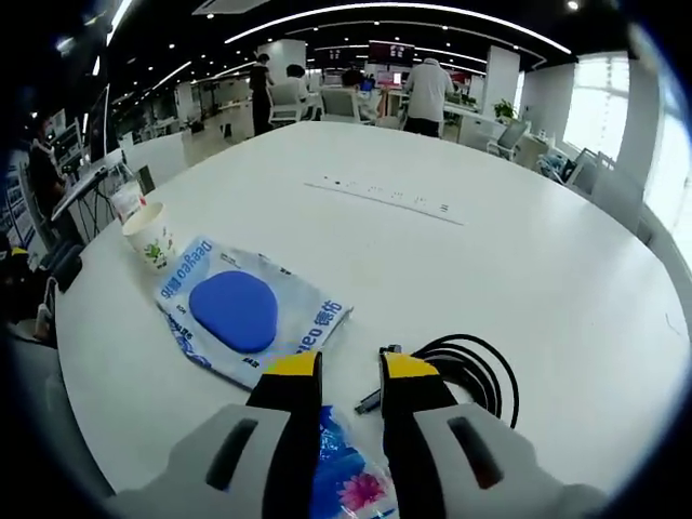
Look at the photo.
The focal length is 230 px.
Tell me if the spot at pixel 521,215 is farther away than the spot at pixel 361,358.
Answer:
Yes.
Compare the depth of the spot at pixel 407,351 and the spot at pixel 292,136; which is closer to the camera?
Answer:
Closer: the spot at pixel 407,351
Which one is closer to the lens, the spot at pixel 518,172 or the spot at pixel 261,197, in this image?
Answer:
The spot at pixel 261,197 is the nearer one.
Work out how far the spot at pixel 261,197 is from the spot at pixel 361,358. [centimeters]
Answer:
The distance is about 32.3 cm.
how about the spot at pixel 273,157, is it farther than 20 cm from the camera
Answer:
Yes.
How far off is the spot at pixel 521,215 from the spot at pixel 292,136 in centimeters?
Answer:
Estimated: 73.9 cm.
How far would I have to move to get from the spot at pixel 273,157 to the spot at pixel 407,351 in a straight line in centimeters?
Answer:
About 56.0 cm.
